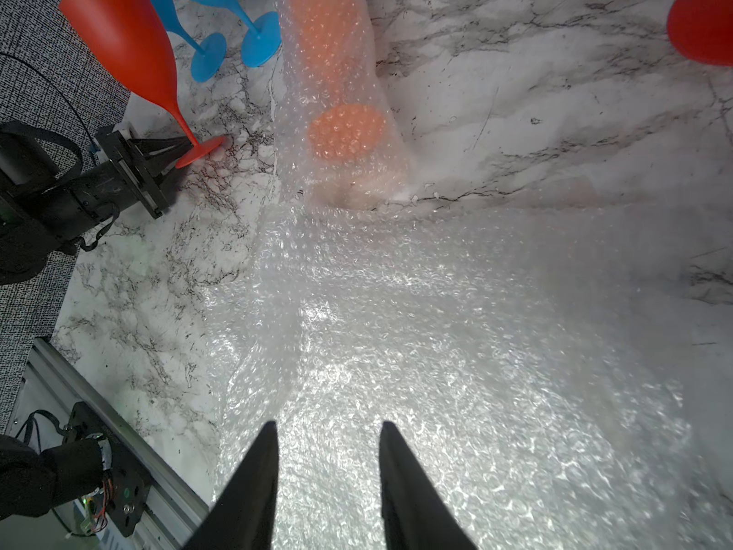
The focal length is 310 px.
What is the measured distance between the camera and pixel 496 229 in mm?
258

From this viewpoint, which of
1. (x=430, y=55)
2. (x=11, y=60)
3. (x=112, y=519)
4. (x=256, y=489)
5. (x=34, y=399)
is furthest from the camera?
(x=34, y=399)

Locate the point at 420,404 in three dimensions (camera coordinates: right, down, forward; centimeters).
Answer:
(4.1, 9.5, 25.2)

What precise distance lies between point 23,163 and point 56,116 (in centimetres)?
33.3

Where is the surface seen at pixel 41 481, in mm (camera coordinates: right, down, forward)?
(-361, 216, 305)

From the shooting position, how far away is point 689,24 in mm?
241

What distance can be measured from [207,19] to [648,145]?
2.008ft

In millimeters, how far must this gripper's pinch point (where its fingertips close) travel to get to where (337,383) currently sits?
179

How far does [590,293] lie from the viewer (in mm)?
234

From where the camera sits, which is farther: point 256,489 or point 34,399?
point 34,399

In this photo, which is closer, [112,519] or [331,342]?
[331,342]

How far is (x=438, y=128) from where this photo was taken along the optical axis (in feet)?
0.97

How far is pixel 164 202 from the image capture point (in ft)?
1.23

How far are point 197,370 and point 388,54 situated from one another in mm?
407

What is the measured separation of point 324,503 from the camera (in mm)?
260

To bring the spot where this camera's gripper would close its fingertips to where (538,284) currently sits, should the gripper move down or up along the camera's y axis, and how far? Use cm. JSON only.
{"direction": "up", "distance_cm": 4.2}

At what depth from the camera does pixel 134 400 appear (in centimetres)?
39.5

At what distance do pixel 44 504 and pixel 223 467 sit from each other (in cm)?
25.0

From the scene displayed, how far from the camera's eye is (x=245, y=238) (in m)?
0.37

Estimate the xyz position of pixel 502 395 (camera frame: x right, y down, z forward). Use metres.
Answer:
(0.096, 0.080, 0.237)

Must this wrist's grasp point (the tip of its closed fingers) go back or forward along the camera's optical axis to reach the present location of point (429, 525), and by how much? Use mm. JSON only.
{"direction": "back", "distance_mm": 34}

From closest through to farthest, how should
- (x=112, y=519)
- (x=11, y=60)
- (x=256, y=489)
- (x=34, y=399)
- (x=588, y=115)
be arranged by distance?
1. (x=256, y=489)
2. (x=588, y=115)
3. (x=112, y=519)
4. (x=11, y=60)
5. (x=34, y=399)

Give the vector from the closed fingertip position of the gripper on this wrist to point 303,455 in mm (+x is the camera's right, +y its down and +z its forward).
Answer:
(-46, 99, 173)

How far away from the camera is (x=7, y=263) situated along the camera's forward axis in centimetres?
26.6

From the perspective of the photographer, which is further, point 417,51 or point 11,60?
point 11,60

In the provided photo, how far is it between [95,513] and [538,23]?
2.351 ft

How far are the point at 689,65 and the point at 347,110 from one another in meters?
0.24
